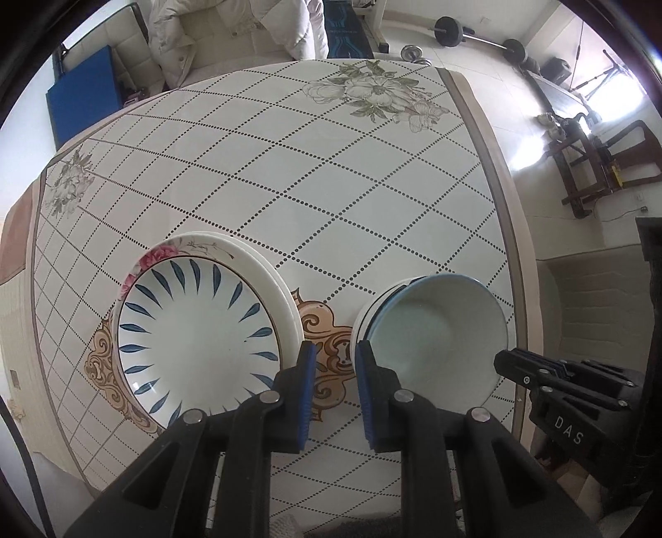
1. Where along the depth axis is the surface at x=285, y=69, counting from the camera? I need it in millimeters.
I'd estimate 257 mm.
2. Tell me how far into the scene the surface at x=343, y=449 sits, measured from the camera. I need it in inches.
Roughly 9.0 in from the viewpoint.
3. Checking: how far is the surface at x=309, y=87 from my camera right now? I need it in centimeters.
Maybe 25.7 cm.
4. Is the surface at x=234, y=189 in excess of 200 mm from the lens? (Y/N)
Y
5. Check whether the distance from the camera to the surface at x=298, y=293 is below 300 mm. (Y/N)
Y
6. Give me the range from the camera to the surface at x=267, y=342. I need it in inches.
It's roughly 8.0 in from the lens.
